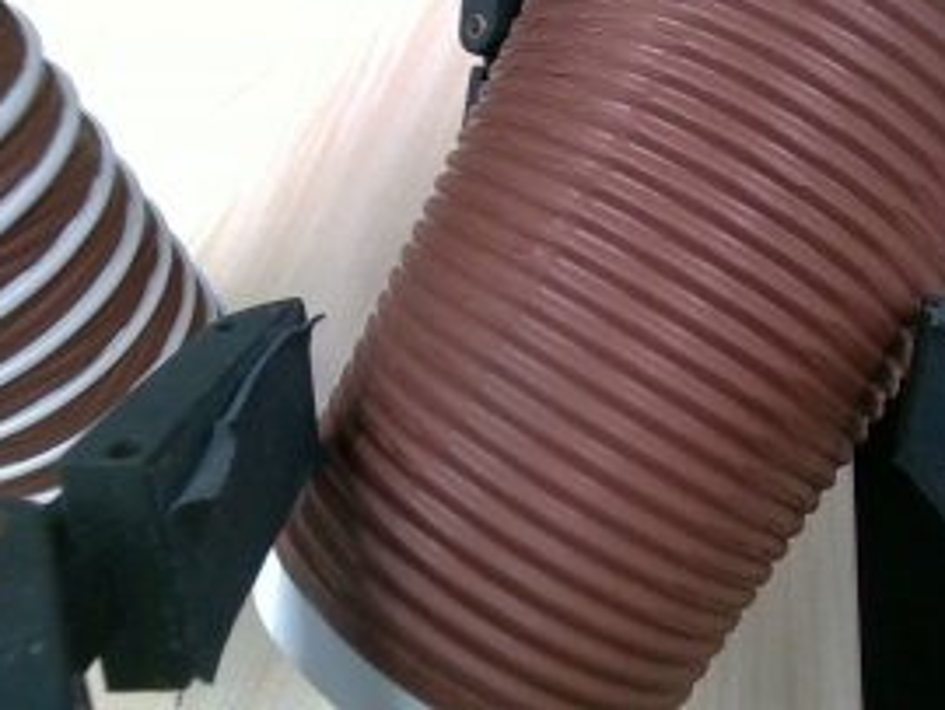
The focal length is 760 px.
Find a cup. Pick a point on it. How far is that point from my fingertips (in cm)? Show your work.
Where the fingertips would meet: at (597, 341), depth ≈ 11.4 cm
Cup: at (666, 306), depth ≈ 7.9 cm
Forward = object depth - fingertip depth = 7.9 - 11.4 = -3.5 cm
Right of the fingertips ≈ 0.4 cm
Down from the fingertips ≈ -0.6 cm
Straight-line distance = sqrt(forward^2 + right^2 + down^2) = sqrt((-3.5)^2 + 0.4^2 + (-0.6)^2) = 3.6 cm
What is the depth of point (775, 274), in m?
0.080
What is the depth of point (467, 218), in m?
0.089
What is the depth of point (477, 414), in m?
0.084
